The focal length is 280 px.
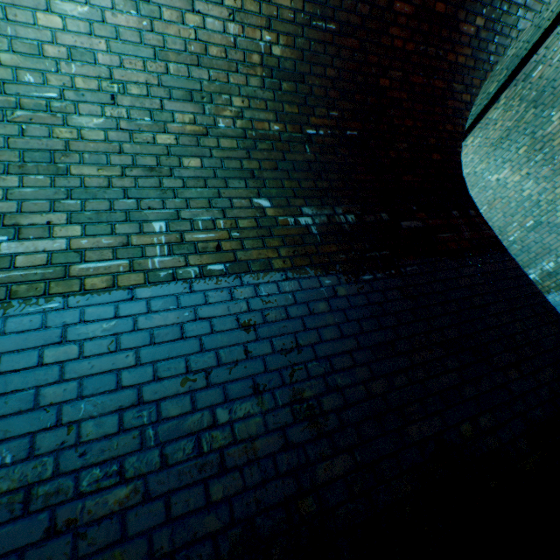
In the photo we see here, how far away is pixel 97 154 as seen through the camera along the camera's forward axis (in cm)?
189

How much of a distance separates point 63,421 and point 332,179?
2.45 m

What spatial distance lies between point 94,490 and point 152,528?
274mm

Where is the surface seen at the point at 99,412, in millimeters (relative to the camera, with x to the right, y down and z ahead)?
(-798, 586, 1237)

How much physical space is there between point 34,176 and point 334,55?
2674 mm

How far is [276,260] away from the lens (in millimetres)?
1955

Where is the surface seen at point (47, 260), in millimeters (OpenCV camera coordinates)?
(-1268, -107, 1528)

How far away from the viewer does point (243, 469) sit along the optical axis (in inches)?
49.6

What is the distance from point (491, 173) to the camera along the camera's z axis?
580cm

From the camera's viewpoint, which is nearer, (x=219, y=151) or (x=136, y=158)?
(x=136, y=158)

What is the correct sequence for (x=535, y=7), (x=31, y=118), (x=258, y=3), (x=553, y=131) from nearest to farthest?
(x=31, y=118) → (x=258, y=3) → (x=535, y=7) → (x=553, y=131)

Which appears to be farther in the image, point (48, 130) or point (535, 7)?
point (535, 7)

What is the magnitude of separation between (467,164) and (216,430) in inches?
253

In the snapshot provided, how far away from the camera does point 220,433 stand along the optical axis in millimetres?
1312

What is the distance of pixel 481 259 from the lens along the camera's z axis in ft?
8.55

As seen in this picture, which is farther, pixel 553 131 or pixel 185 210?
pixel 553 131

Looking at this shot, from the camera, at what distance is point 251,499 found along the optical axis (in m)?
1.21

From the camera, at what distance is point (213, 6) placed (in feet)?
7.17

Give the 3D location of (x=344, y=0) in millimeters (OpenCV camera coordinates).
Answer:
(583, -2535, 2539)

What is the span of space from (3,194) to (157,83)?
1292 millimetres

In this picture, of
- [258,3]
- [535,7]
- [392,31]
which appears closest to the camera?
[258,3]

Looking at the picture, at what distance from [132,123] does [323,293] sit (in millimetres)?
1829

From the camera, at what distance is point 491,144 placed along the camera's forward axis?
17.0 ft
